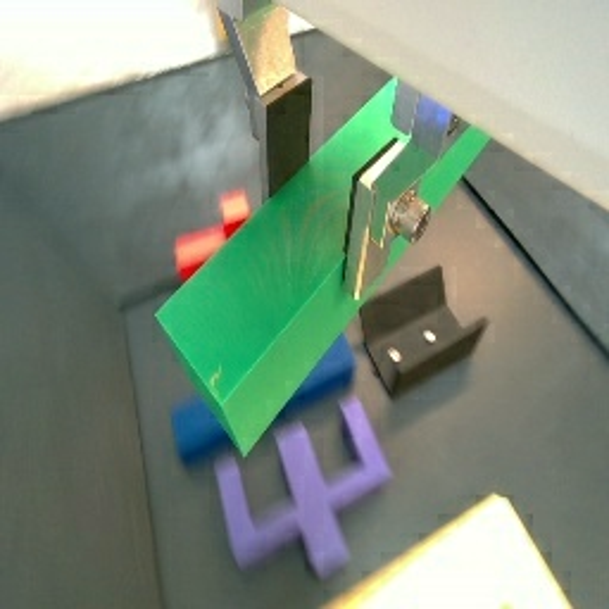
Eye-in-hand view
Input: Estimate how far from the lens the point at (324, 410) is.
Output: ~0.424 meters
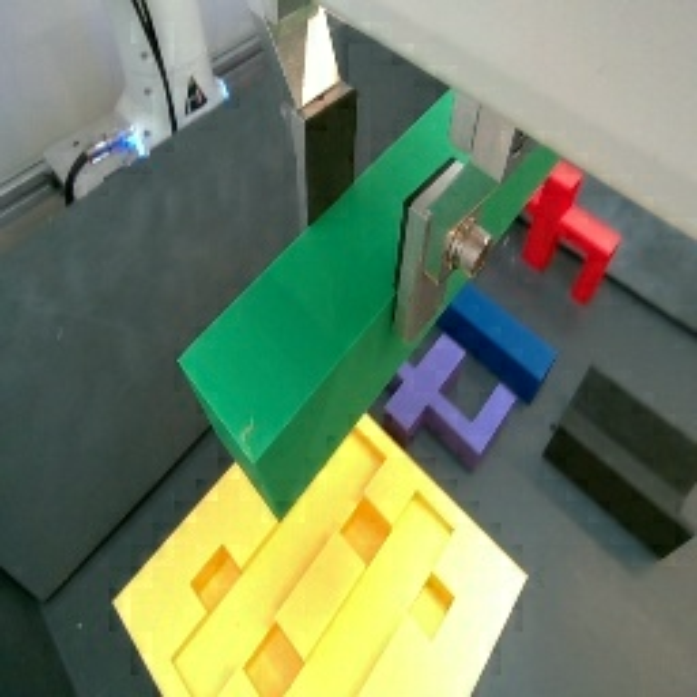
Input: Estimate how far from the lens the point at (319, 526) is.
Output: ~0.364 meters
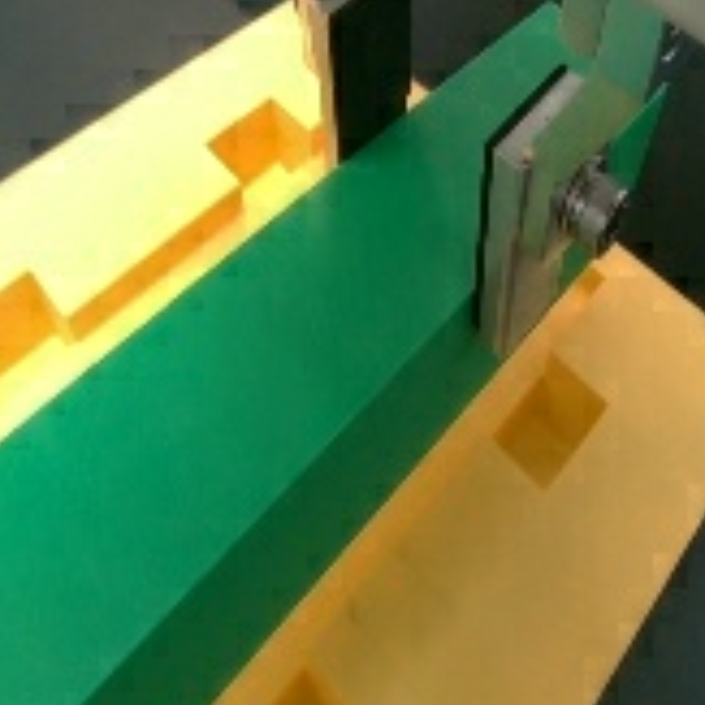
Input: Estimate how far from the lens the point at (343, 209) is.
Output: ~0.136 meters
